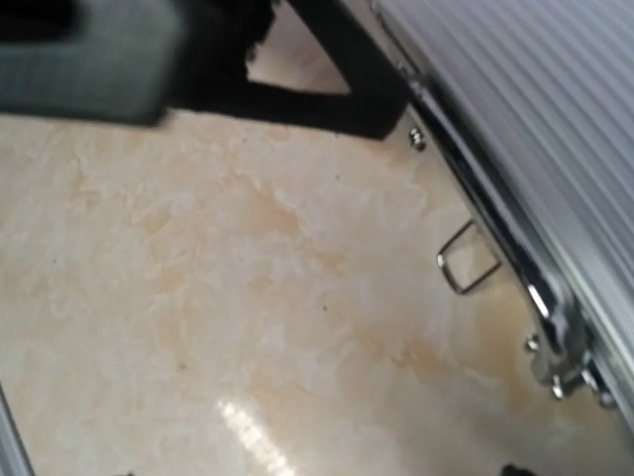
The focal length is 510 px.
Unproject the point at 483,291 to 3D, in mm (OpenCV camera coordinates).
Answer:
(61, 19, 173)

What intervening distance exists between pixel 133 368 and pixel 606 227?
205 mm

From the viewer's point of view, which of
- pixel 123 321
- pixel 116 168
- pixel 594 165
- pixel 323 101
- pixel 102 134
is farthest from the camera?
pixel 102 134

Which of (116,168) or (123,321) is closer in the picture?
(123,321)

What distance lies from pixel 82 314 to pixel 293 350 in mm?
131

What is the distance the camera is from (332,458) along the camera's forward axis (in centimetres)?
17.3

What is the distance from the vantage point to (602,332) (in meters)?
0.101

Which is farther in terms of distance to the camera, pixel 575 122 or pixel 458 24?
pixel 458 24

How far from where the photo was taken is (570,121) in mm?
120

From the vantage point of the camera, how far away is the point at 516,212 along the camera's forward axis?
0.120 metres

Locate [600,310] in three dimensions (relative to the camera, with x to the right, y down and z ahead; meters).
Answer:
(0.063, 0.016, 0.101)

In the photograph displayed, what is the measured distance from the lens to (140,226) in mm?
262

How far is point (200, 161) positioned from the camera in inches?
10.24

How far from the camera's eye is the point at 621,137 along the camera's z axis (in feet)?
0.371

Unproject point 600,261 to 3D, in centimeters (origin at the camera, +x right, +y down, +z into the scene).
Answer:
(6.5, 0.5, 10.4)

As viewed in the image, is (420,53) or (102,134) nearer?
(420,53)

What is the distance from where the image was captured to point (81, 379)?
240 millimetres

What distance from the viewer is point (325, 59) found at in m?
0.250

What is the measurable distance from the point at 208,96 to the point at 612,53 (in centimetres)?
11.9

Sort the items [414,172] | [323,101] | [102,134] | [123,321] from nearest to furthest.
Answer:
[323,101] < [414,172] < [123,321] < [102,134]

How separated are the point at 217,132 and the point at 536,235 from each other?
189 millimetres

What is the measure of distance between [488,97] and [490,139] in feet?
0.047

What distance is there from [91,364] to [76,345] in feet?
0.058
